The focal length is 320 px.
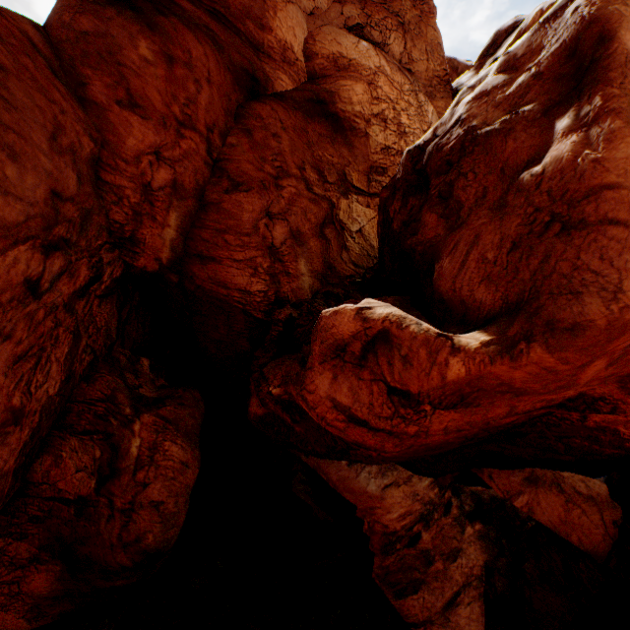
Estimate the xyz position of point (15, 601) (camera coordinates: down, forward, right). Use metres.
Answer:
(8.18, 8.98, -8.54)

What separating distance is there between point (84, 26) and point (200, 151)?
203 inches

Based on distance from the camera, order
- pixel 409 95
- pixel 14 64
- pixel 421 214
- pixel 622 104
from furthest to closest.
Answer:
pixel 409 95, pixel 14 64, pixel 421 214, pixel 622 104

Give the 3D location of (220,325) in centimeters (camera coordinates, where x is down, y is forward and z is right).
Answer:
(47, 1422, -424)

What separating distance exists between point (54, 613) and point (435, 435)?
494 inches

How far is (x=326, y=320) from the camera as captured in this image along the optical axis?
6504 mm

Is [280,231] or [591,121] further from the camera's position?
[280,231]

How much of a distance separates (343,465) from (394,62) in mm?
19795

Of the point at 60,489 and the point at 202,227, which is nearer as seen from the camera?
the point at 60,489

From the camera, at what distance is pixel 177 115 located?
1191 cm

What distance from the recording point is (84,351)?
11867 millimetres

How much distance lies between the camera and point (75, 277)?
10664 millimetres

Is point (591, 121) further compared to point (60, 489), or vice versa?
point (60, 489)

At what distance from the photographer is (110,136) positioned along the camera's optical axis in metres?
11.3

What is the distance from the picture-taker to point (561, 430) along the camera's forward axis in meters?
7.47

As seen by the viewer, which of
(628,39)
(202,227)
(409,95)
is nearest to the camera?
(628,39)

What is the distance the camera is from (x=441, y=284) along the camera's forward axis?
6.43 m

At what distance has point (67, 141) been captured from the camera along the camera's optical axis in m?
10.1

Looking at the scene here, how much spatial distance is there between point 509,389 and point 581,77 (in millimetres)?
5556

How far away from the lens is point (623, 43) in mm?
5004

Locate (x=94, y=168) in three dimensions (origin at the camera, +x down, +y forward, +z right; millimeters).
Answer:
(-5275, 11367, -7939)

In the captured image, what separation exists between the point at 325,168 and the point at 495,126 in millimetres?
8476

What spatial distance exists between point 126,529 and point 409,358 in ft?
37.6
